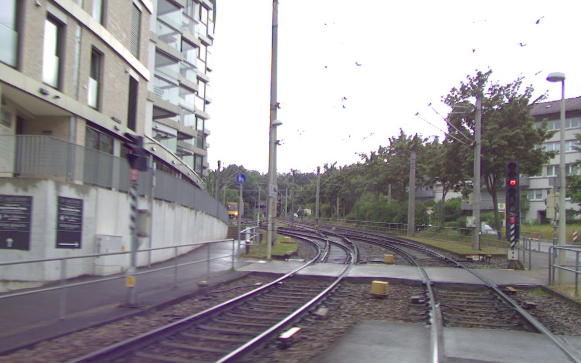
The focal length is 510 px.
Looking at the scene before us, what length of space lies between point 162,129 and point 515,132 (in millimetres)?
19506

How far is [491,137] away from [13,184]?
1048 inches

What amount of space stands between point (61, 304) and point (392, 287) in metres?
7.88

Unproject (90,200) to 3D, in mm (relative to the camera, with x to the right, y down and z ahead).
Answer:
(-5354, 467, 13019)

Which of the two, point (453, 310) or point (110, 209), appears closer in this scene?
point (453, 310)

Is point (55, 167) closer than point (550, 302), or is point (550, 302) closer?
point (550, 302)

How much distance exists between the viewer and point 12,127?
13773 mm

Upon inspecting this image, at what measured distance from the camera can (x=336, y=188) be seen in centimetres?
8179

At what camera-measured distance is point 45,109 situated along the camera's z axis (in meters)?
15.0

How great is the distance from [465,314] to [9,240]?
9958mm

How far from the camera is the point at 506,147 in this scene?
30.5 meters

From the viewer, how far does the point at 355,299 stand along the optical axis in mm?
11138

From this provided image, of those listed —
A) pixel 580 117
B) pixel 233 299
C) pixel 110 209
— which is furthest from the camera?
pixel 580 117

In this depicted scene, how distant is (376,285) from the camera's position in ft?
38.3

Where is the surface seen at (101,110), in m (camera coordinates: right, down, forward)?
(-6.60, -2.40, 17.23)

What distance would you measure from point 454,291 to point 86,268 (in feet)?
30.5

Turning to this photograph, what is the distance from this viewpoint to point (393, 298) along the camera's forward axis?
11337mm

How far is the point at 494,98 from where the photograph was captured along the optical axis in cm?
3263

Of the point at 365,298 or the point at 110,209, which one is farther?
the point at 110,209

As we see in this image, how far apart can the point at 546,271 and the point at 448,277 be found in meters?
4.02

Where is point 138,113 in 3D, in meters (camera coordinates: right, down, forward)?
(-6.27, -2.70, 20.50)

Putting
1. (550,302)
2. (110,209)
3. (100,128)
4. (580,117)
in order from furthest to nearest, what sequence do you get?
(580,117) → (100,128) → (110,209) → (550,302)

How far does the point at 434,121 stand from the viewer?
90.8 feet
